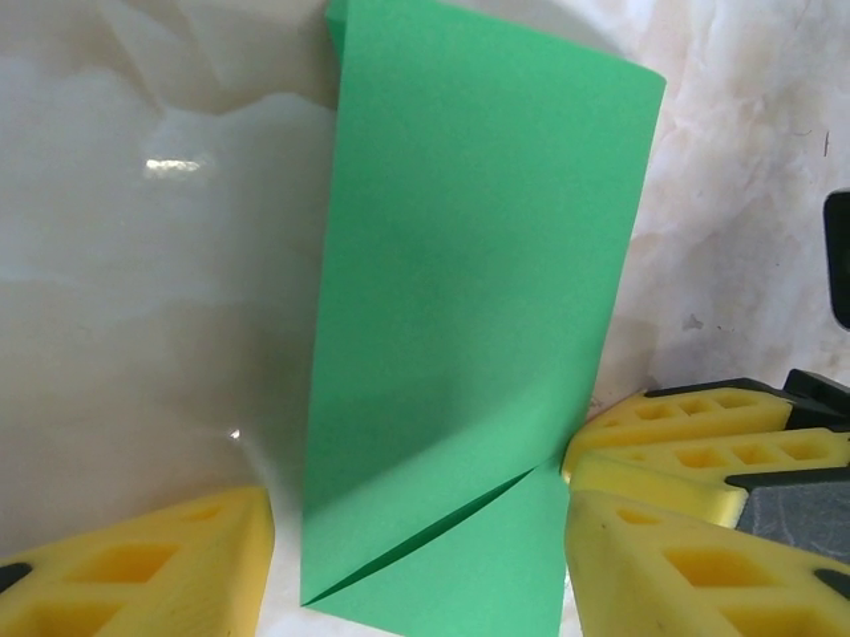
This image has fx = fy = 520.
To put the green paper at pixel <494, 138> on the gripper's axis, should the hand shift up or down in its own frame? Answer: Shift up.
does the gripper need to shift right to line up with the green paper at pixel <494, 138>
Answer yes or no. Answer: yes
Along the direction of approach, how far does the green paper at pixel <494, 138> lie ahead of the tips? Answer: 0.038m more.
